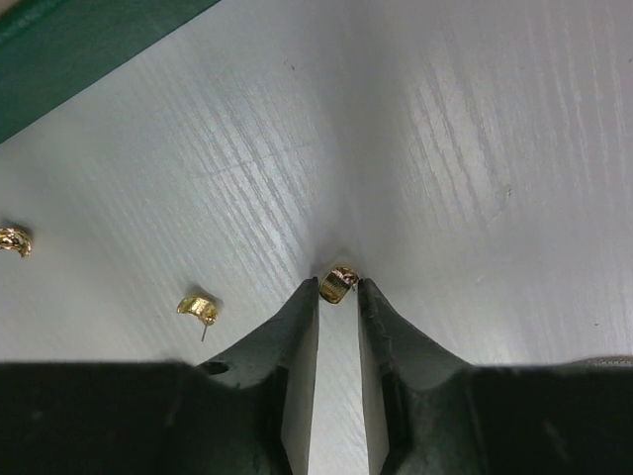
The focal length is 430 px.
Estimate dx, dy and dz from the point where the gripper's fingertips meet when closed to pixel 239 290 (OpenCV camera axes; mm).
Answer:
(-35, 2, 8)

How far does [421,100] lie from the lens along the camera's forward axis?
12.2 cm

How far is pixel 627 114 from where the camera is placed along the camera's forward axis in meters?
0.117

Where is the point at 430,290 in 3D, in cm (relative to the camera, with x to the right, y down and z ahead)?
(4.0, 1.9, 14.8)

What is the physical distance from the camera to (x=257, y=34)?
120 mm

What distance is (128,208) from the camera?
0.148m

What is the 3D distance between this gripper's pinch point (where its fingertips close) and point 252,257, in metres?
0.031

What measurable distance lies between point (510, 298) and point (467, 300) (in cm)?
1.5

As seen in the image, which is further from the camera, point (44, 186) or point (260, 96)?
point (44, 186)

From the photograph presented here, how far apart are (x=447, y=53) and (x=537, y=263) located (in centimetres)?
7.5

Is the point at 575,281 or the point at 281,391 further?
the point at 575,281

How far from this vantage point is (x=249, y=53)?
123 mm

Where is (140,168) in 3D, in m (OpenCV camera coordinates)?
(-0.057, -0.022, 0.142)

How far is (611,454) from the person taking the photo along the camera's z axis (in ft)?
0.095

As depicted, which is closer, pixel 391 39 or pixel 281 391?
pixel 281 391

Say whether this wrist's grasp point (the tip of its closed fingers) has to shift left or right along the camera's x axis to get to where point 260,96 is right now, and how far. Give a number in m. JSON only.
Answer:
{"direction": "left", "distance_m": 0.023}

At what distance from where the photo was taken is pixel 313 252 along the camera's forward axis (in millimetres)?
147

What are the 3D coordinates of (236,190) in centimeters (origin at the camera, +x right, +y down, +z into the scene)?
(-2.6, -1.5, 14.1)

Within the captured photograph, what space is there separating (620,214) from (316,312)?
0.101m

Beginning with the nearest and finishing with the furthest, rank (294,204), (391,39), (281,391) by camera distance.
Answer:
1. (281,391)
2. (391,39)
3. (294,204)

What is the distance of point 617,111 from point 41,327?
21.6 centimetres

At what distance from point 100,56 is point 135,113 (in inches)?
1.04

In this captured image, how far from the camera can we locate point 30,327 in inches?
6.92

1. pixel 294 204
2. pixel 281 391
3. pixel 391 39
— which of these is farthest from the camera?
pixel 294 204

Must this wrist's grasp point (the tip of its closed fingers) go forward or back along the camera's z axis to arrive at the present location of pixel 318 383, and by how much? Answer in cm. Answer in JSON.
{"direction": "forward", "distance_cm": 2.3}

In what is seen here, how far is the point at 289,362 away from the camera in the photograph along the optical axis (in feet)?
0.259

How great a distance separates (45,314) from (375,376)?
147mm
